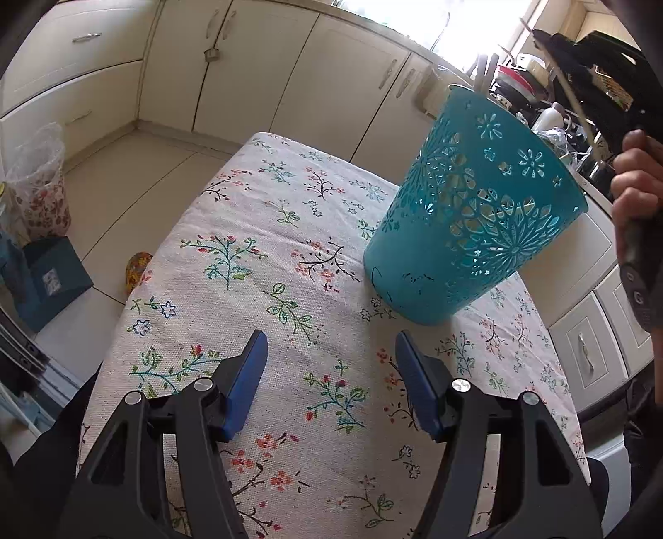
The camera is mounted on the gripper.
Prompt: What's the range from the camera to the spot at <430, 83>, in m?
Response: 0.684 m or so.

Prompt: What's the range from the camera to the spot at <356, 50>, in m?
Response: 0.680 m or so.

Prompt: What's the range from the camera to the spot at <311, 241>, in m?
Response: 0.206 m or so.

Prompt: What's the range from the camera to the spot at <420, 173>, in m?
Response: 0.153 m or so.

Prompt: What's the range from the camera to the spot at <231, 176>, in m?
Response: 0.212 m or so.

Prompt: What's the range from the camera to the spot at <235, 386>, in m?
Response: 0.076 m or so.

